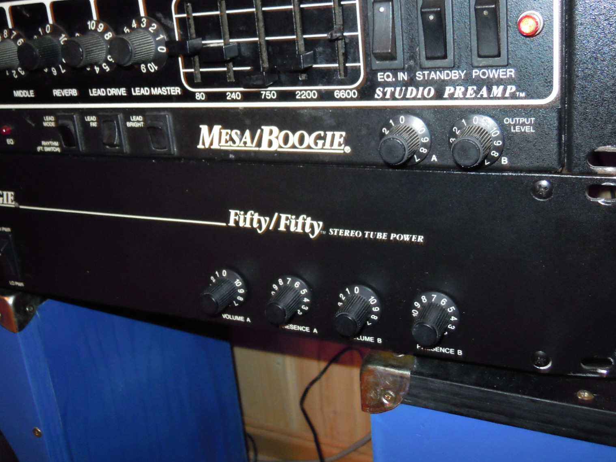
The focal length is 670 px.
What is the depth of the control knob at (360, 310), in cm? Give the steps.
Edges: (354, 284), (354, 335)
True size ≈ 2.4 cm
Apparent size = 335 - 284 = 51 px
Depth = focal length × true size / apparent size = 670 × 2.4 / 51 = 31.5 cm
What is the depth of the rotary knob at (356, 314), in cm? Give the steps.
Edges: (353, 284), (353, 336)
True size ≈ 2.4 cm
Apparent size = 336 - 284 = 52 px
Depth = focal length × true size / apparent size = 670 × 2.4 / 52 = 30.9 cm
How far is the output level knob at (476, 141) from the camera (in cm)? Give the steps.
Edges: (449, 141), (503, 141)
True size ≈ 2.1 cm
Apparent size = 503 - 449 = 54 px
Depth = focal length × true size / apparent size = 670 × 2.1 / 54 = 26.1 cm
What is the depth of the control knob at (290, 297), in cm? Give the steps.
Edges: (284, 275), (284, 323)
True size ≈ 2.4 cm
Apparent size = 323 - 275 = 48 px
Depth = focal length × true size / apparent size = 670 × 2.4 / 48 = 33.5 cm
